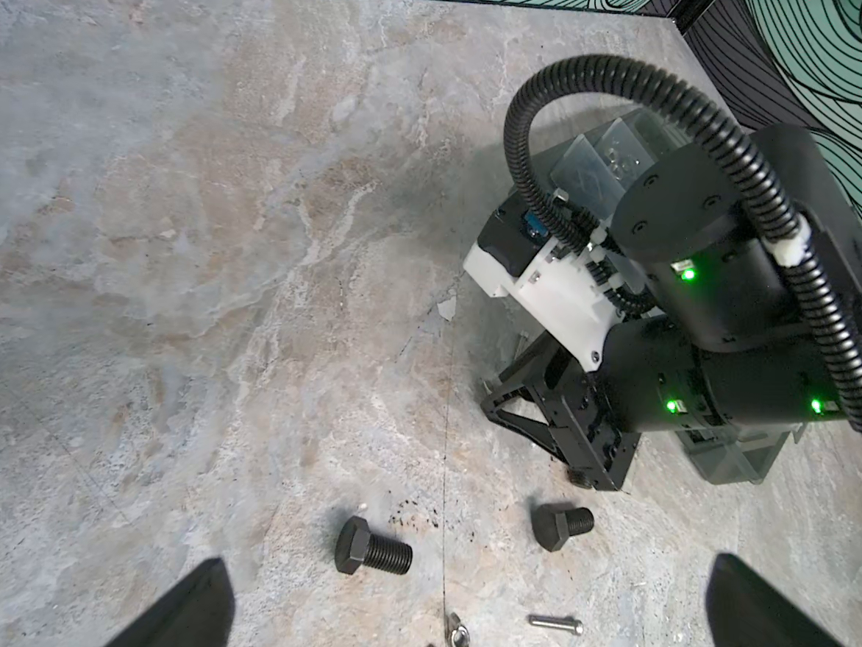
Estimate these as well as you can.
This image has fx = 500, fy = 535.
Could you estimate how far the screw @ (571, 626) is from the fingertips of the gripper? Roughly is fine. ~27 centimeters
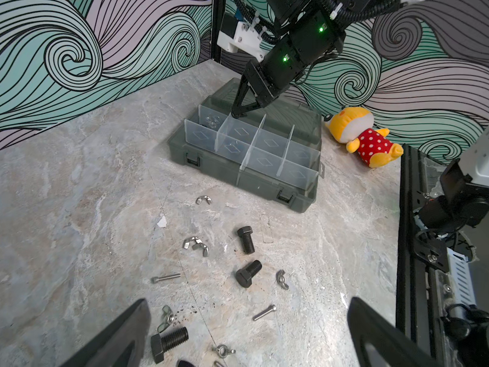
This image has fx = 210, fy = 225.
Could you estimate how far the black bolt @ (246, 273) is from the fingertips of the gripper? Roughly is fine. ~21 centimeters
